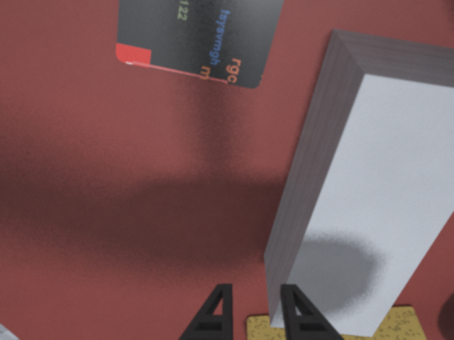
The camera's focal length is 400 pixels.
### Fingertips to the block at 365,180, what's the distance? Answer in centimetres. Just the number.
5.2

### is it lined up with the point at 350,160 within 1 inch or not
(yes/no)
No.

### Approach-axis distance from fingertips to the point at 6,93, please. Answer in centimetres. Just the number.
5.5

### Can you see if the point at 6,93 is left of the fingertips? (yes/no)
Yes.

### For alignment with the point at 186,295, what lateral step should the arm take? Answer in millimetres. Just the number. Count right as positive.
-33

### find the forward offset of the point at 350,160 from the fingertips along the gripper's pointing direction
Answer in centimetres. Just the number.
1.3

